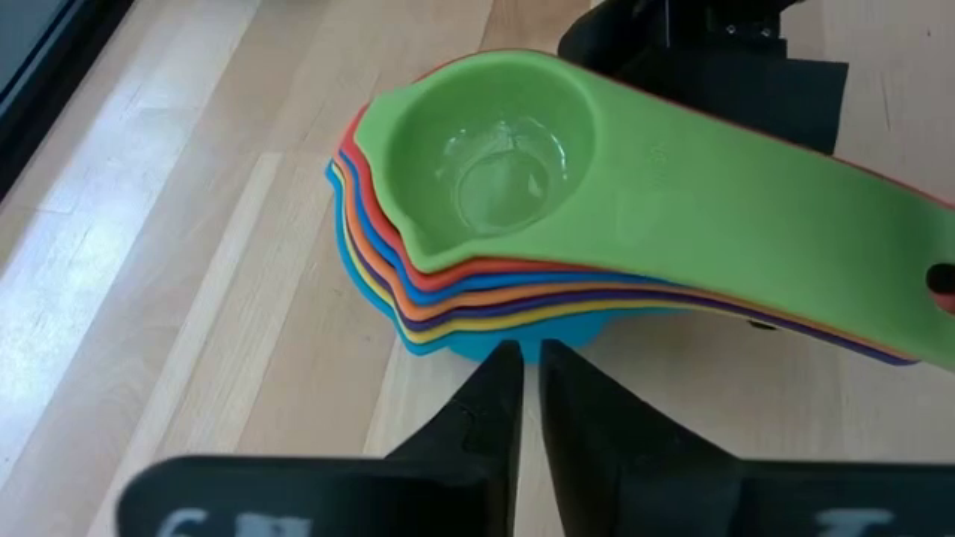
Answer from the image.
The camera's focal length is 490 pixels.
(1) Measure how far the measuring cups at (493,164) is from the gripper's fingertips. Roughly is fine. Use a full sentence.
Solution: From the fingertips, the distance to the measuring cups at (493,164) comes to 5 cm.
